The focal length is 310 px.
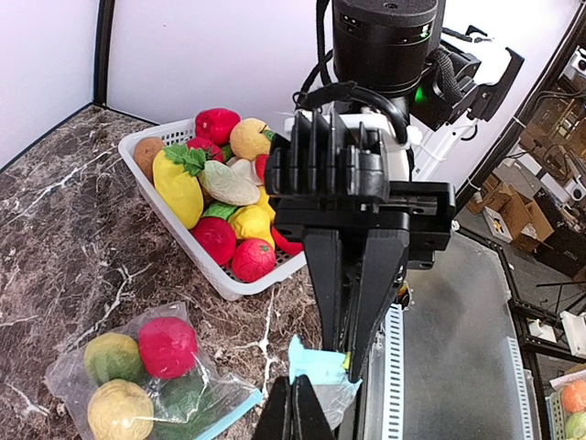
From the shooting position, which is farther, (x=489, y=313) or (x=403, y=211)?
(x=489, y=313)

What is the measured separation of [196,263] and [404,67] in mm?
400

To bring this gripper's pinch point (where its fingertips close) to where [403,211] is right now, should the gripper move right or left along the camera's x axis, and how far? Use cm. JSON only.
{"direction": "right", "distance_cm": 5.8}

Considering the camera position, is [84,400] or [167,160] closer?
[84,400]

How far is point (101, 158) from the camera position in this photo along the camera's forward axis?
0.562m

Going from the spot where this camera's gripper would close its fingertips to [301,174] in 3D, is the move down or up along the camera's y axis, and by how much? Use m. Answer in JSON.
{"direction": "up", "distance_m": 0.067}

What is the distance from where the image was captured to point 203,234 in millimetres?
427

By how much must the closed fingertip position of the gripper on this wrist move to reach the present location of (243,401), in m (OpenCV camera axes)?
(-0.051, 0.154, 0.230)

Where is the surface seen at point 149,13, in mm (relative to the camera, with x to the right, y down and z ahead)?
(-321, -492, 584)

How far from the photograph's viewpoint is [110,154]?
577 millimetres

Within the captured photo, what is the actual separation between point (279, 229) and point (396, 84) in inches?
4.10

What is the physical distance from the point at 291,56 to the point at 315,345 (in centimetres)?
56.4

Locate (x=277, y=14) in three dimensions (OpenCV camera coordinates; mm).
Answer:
(-15, -428, 555)

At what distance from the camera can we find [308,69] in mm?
623

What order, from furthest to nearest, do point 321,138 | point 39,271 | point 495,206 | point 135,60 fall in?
point 495,206 → point 135,60 → point 39,271 → point 321,138

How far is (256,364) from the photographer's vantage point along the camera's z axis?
1.311 feet

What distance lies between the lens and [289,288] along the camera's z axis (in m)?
0.507

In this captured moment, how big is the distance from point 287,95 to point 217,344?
1.752 feet

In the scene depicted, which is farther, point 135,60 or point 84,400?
point 135,60

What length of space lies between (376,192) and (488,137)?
0.735 meters

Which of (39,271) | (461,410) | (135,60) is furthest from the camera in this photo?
(135,60)

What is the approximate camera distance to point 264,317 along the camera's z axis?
1.487 ft

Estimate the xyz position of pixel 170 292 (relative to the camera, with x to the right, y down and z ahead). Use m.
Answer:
(-0.167, 0.104, 0.430)

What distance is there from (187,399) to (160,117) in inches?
28.12

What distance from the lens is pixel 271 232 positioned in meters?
0.514

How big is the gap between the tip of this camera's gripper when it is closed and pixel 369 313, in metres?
0.062

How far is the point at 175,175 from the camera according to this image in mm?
403
